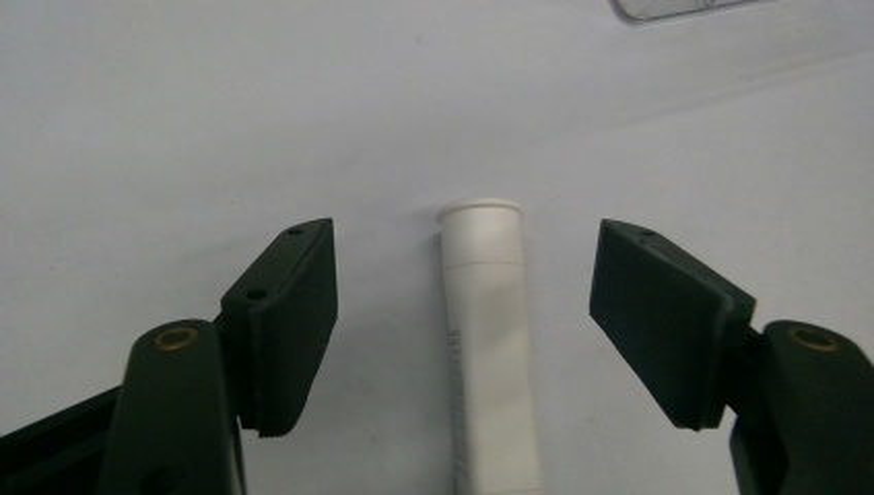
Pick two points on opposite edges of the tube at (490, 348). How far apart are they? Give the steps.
Actual span ≈ 2.4 cm
Edges: (450, 351), (530, 346)
Span in the image = √((530 - 450)² + (351 - 346)²) = 80 px
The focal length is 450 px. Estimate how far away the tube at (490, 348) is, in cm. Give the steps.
Depth = focal length × actual span / span in the image = 450 × 2.4 / 80 = 13.5 cm
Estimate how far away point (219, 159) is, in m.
0.144
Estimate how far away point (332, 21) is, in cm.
16.6
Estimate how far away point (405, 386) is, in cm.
13.5
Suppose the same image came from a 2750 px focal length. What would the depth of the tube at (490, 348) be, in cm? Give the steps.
Depth = focal length × actual span / span in the image = 2750 × 2.4 / 80 = 82.5 cm
